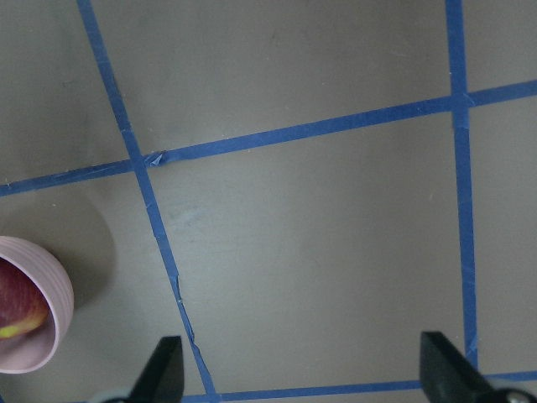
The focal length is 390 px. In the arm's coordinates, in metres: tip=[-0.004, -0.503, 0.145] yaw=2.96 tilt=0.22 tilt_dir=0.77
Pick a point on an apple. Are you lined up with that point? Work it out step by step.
Apple: at (25, 310)
Spot straight below the gripper: (311, 224)
Error right in the image ~ -0.216 m
Error up in the image ~ -0.057 m
Image right, in the arm's axes = (cos(yaw), sin(yaw)) = (cos(2.96), sin(2.96)) = (-0.984, 0.181)
Image up, in the arm's axes = (-sin(yaw), cos(yaw)) = (-0.181, -0.984)
Move = error right * image right + error up * image up = -0.216 * (-0.984, 0.181) + (-0.057) * (-0.181, -0.984) = (0.223, 0.017) m
Target = tip + move = (-0.004, -0.503) + (0.223, 0.017) = (0.219, -0.486) m
Length of the move = sqrt(0.223**2 + 0.017**2) = 0.224 m
Lined up (within 0.02 m)? 0.224 >= 0.02, so no
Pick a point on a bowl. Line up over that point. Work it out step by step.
Bowl: at (25, 353)
Spot straight below the gripper: (311, 224)
Error right in the image ~ -0.241 m
Error up in the image ~ -0.109 m
Image right, in the arm's axes = (cos(yaw), sin(yaw)) = (cos(2.96), sin(2.96)) = (-0.984, 0.181)
Image up, in the arm's axes = (-sin(yaw), cos(yaw)) = (-0.181, -0.984)
Move = error right * image right + error up * image up = -0.241 * (-0.984, 0.181) + (-0.109) * (-0.181, -0.984) = (0.257, 0.064) m
Target = tip + move = (-0.004, -0.503) + (0.257, 0.064) = (0.253, -0.439) m
Length of the move = sqrt(0.257**2 + 0.064**2) = 0.265 m
Lined up to begin with (within 0.02 m)? 0.265 >= 0.02, so no
